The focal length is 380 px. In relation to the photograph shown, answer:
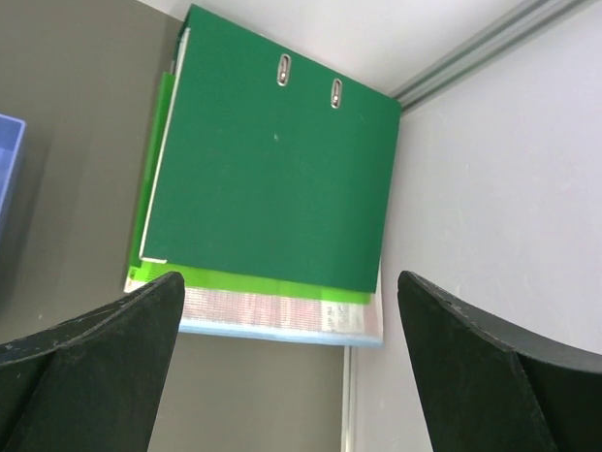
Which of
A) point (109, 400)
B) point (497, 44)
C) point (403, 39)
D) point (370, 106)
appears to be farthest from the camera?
point (370, 106)

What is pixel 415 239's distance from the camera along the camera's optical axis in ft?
1.709

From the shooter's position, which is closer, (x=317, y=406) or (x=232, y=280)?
(x=232, y=280)

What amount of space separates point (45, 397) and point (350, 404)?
0.499m

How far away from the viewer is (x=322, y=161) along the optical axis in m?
0.493

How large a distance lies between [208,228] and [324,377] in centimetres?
24.1

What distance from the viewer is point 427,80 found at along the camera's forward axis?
0.539m

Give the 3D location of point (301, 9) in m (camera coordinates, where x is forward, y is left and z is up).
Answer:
(0.454, 0.000, 0.261)

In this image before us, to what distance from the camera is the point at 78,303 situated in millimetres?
358

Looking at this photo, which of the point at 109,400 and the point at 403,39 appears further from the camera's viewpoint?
the point at 403,39

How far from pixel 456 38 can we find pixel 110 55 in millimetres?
419

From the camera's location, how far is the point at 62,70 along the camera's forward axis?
39.4cm

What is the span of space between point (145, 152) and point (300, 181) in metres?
0.182

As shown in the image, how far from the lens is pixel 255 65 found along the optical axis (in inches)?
17.59

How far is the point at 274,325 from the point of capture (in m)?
0.442

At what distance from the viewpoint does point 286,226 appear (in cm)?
46.5

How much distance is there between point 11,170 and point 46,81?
14.3cm

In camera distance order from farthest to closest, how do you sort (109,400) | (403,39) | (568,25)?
(403,39) > (568,25) > (109,400)

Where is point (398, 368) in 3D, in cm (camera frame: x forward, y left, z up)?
(49.4, -12.8, -18.5)

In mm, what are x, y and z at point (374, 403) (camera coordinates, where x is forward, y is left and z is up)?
(513, -100, -242)

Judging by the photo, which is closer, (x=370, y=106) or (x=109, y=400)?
(x=109, y=400)

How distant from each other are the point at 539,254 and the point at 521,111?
167 mm

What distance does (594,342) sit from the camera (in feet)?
1.067
